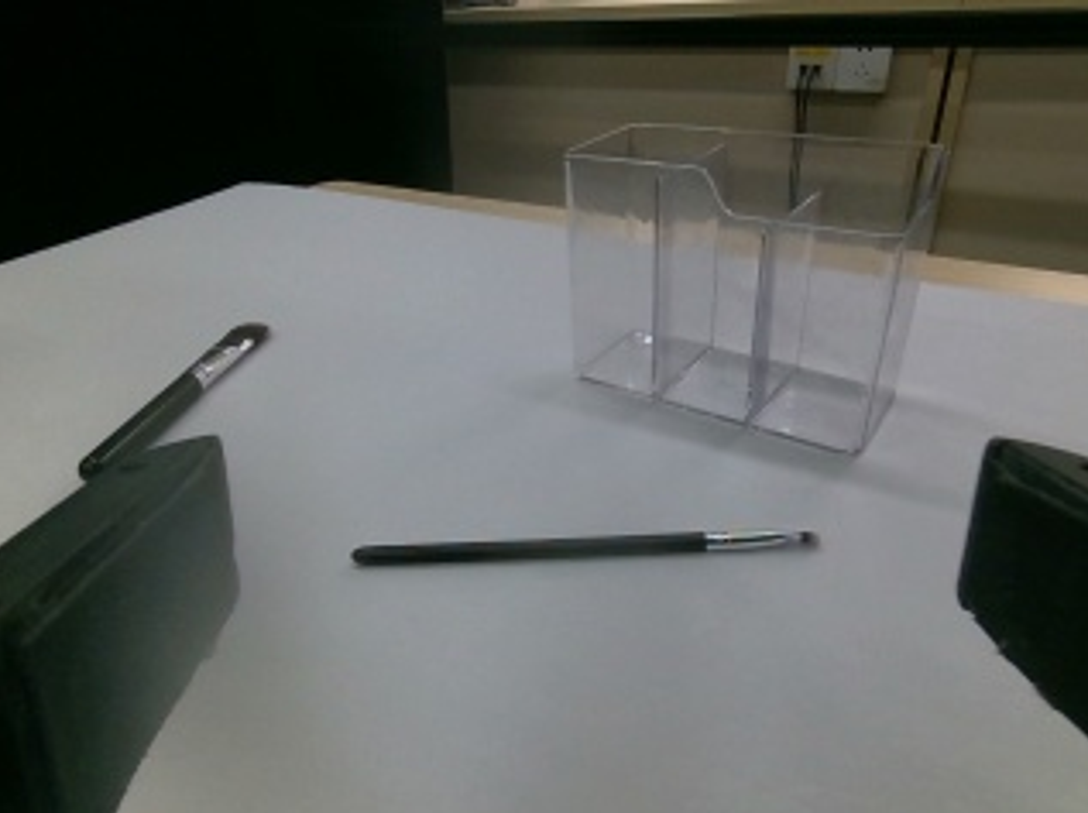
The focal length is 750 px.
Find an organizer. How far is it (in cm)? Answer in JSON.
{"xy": [749, 231], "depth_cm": 25.4}
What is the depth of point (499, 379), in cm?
34.2
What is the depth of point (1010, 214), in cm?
130.4
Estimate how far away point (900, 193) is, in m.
0.277
